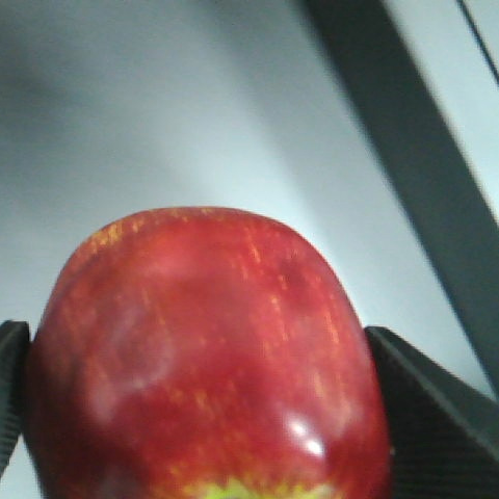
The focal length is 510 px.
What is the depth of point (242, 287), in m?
0.091
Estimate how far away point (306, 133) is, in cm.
29.4
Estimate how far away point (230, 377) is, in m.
0.082
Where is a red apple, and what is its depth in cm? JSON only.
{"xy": [200, 368], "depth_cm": 8.2}
